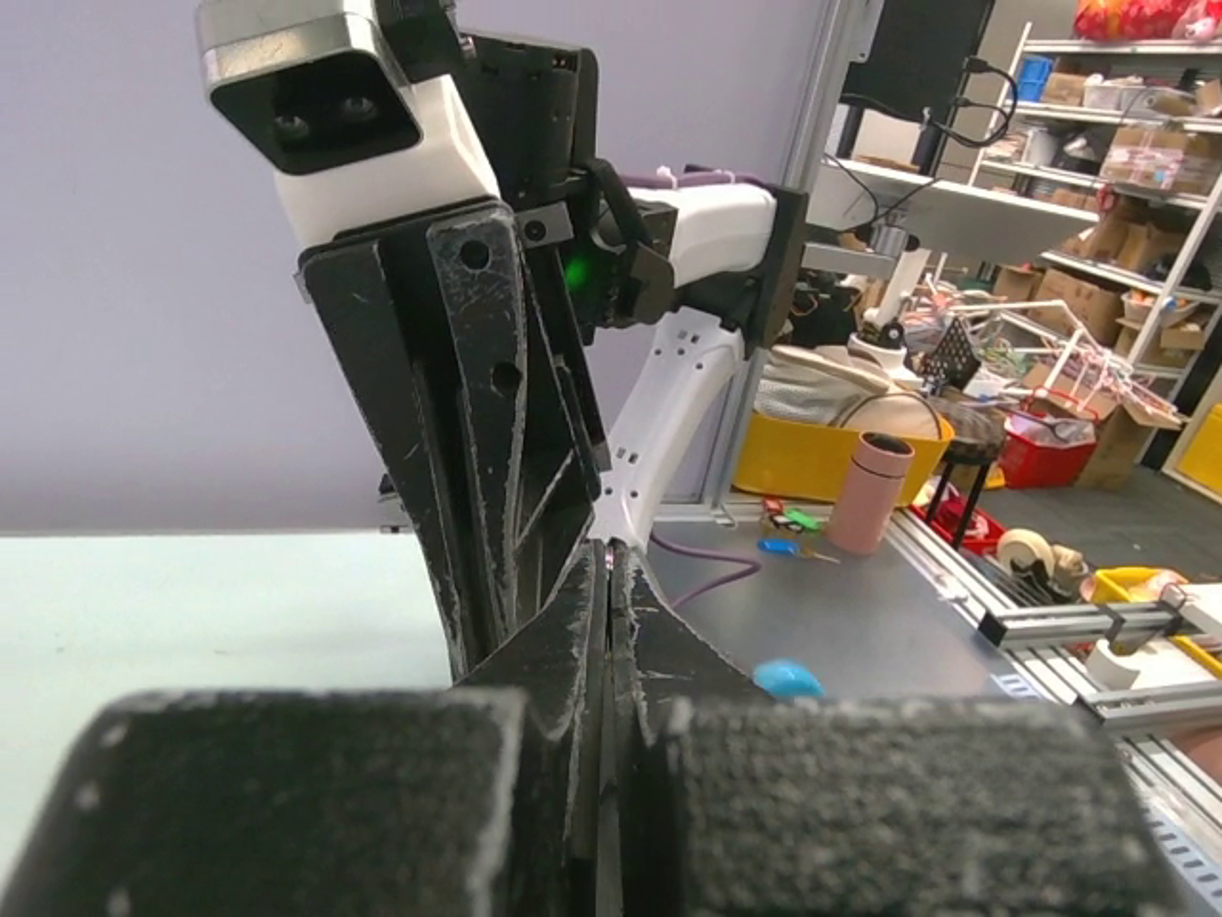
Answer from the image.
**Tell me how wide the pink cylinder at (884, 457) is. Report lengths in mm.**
60 mm

